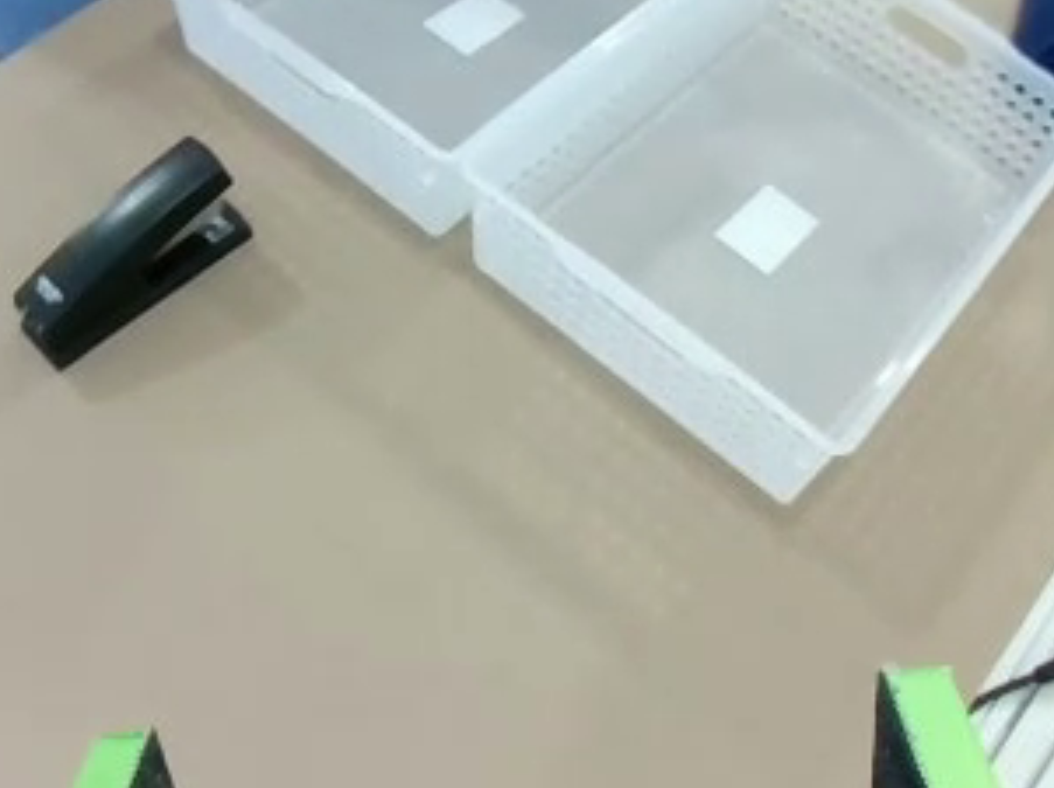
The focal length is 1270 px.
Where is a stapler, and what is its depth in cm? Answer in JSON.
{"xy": [134, 250], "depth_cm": 56.2}
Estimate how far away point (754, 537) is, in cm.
55.7
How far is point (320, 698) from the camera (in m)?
0.507
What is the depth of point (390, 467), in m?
0.563
